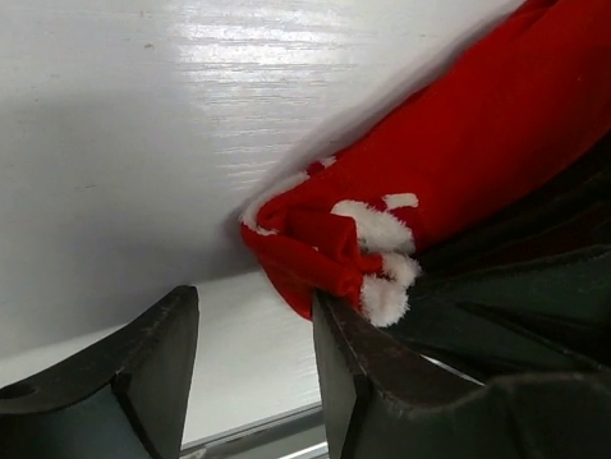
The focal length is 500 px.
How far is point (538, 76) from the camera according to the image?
0.154m

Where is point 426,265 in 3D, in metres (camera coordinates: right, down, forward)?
(0.039, 0.012, 0.165)

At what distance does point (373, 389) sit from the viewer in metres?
0.073

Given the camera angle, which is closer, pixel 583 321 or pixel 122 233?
pixel 122 233

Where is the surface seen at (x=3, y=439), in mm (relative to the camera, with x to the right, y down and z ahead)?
(-29, 20, 45)

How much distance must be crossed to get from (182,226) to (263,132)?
34mm

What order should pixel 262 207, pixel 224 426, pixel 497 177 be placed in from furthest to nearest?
pixel 224 426 → pixel 497 177 → pixel 262 207

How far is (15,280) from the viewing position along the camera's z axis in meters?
0.119

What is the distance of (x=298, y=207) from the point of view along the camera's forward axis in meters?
0.145

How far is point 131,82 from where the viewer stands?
106 mm

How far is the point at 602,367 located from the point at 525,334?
2.1 centimetres

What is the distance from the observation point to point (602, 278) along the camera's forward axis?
13.7 centimetres

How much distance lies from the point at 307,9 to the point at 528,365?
0.122 metres

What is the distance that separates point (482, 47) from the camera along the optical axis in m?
0.144

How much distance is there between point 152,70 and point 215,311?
8.0cm

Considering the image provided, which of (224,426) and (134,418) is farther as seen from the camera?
(224,426)

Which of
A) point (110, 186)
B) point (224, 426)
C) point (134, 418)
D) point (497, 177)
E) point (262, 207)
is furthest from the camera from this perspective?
point (224, 426)

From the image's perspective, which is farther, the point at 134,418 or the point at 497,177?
the point at 497,177

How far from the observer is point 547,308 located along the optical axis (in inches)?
5.94

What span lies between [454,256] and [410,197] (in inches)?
0.93

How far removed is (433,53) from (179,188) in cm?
7.9

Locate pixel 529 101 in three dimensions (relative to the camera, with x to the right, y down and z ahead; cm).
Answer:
(6.8, -3.9, 15.7)

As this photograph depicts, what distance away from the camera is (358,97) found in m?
0.137
